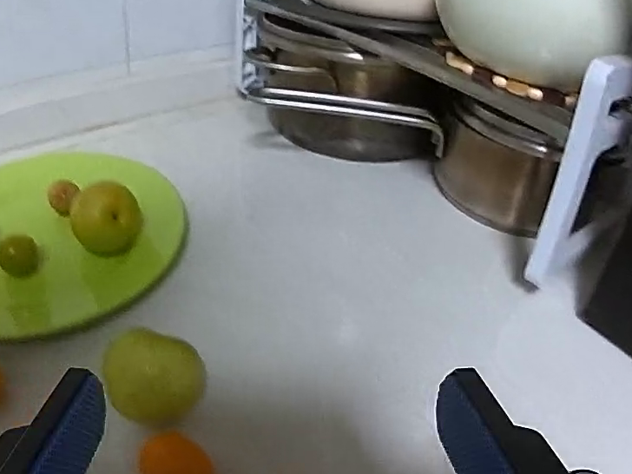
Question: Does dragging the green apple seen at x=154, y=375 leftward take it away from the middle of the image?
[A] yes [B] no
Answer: [A] yes

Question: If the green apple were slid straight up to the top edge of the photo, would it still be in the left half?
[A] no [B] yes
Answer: [B] yes

